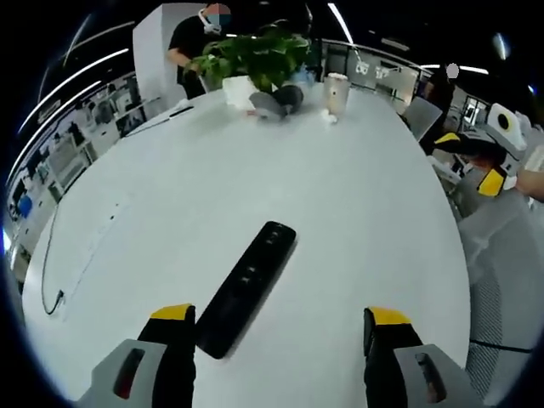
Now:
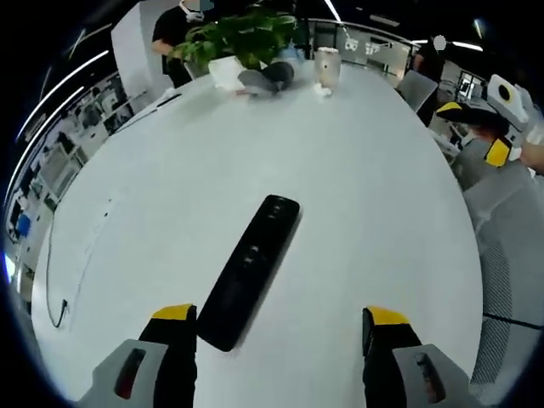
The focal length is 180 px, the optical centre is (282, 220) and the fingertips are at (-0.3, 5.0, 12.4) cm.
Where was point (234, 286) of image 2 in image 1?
[231, 302]
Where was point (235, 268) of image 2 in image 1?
[232, 286]
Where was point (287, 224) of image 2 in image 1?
[284, 248]
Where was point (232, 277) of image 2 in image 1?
[229, 294]
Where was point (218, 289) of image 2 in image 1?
[215, 304]
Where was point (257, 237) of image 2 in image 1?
[254, 259]
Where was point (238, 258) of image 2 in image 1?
[235, 278]
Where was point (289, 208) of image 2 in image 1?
[286, 235]
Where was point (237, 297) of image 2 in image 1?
[233, 310]
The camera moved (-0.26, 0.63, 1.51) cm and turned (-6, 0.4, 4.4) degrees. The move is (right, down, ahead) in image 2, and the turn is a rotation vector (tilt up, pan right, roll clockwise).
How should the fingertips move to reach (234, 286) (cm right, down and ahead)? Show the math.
Same point in image 1: (231, 302)
Lens distortion: small
With the camera's turn undone = (231, 302) rotated by (6, -0.4, -4.4) degrees = (237, 284)
Shift in x = 237 − 234 = 3 px, too small to triangulate
Depth ≈ 13.5 cm
Right of the camera ≈ -3.9 cm
Down from the camera ≈ 5.4 cm
Offset = (right, down, depth) − fingertips = (-3.9, 5.4, 13.5) − (-0.3, 5.0, 12.4) = (-3.6, 0.4, 1.1) cm
Between the fingers? maybe
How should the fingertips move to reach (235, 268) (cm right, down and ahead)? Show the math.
Same point in image 1: (232, 286)
Lens distortion: small
With the camera's turn undone = (232, 286) rotated by (6, -0.4, -4.4) degrees = (237, 269)
Shift in x = 237 − 235 = 2 px, too small to triangulate
Depth ≈ 14.3 cm
Right of the camera ≈ -3.9 cm
Down from the camera ≈ 4.0 cm
Offset = (right, down, depth) − fingertips = (-3.9, 4.0, 14.3) − (-0.3, 5.0, 12.4) = (-3.6, -1.0, 1.9) cm
Between the fingers? no
